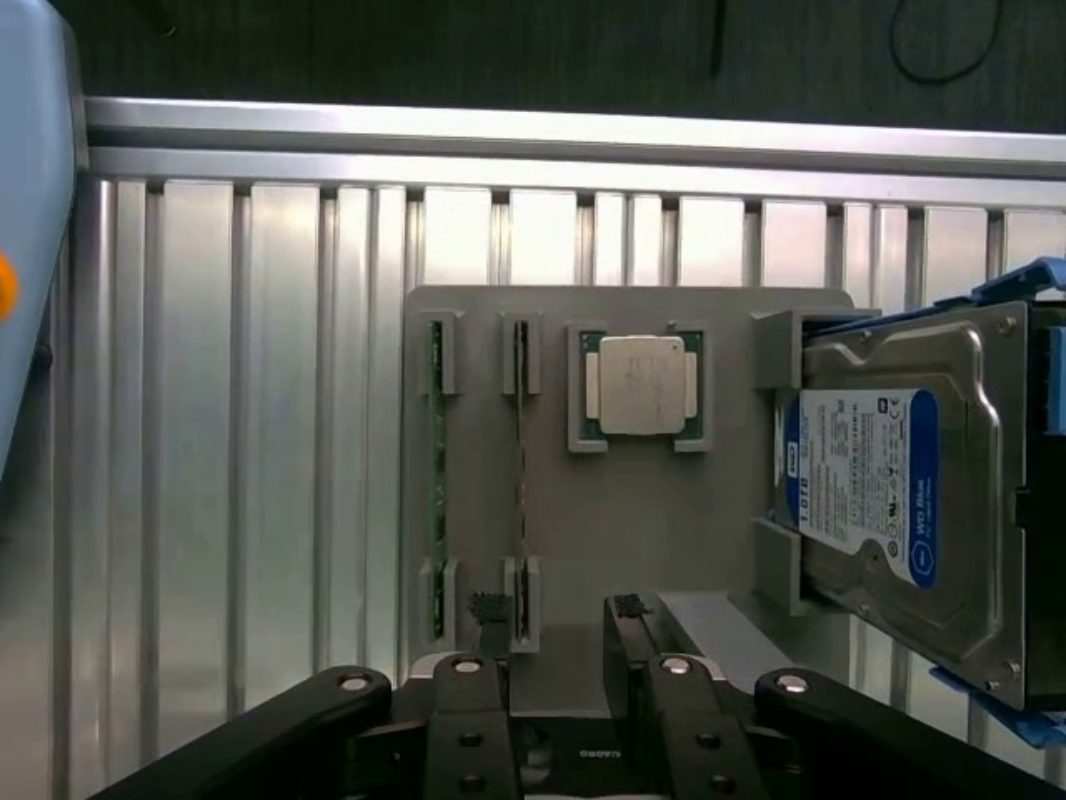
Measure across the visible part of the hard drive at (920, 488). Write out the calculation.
Physical size ≈ 10.2 cm
Edge pixels: (920, 314), (920, 652)
Apparent size = 652 − 314 = 338 px
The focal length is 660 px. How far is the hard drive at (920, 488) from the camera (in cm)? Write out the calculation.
Distance = focal length × physical size / apparent size = 660 × 10.2 / 338 = 19.9 cm
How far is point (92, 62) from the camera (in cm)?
111.2
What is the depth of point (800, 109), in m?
1.172
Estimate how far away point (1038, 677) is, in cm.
15.7
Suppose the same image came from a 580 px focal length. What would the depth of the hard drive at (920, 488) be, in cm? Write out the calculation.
Distance = focal length × physical size / apparent size = 580 × 10.2 / 338 = 17.5 cm
